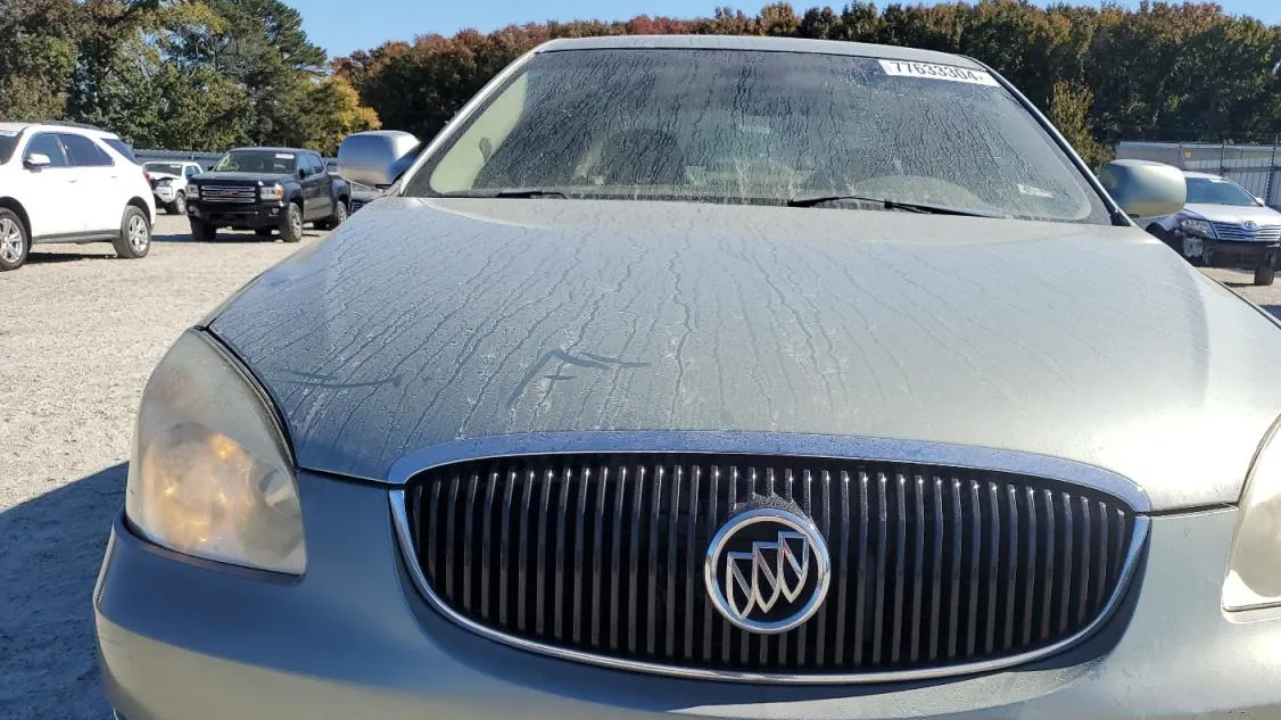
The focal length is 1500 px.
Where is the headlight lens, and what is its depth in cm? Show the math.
Position in the image: (214, 464)
Endpoints: (171, 350), (253, 567)
Span in pixels = sqrt((253 - 171)^2 + (567 - 350)^2) = 232 px
Physical span: about 34.1 cm
Distance = focal length * physical span / span in pixels = 1500 * 34.1 / 232 = 220.5 cm
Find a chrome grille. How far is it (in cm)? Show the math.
Position in the image: (670, 511)
Endpoints: (408, 540), (1118, 576)
Span in pixels = sqrt((1118 - 408)^2 + (576 - 540)^2) = 711 px
Physical span: about 97.4 cm
Distance = focal length * physical span / span in pixels = 1500 * 97.4 / 711 = 205.5 cm
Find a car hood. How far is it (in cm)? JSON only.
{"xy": [760, 337], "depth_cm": 235.3}
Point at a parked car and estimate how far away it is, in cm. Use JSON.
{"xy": [758, 526], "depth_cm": 201.9}
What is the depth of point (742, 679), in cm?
201.0
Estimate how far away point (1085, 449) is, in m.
2.110
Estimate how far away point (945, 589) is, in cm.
204.2
